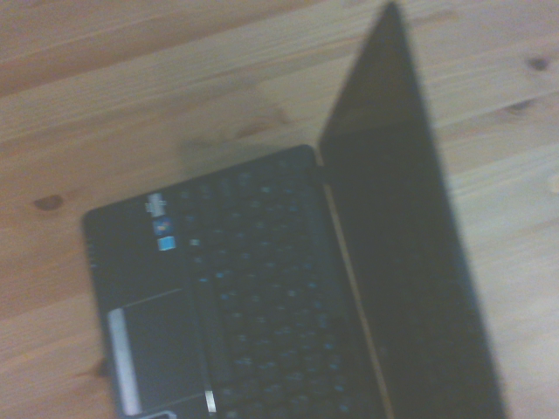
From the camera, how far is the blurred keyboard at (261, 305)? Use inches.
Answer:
~16.3 in
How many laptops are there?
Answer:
One
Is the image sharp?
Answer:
No, it's blurry
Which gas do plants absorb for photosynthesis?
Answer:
Carbon dioxide
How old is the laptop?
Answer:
I can't tell the laptop's age from a photo.
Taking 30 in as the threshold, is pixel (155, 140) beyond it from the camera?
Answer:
No
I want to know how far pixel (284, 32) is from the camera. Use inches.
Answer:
~18.7 in
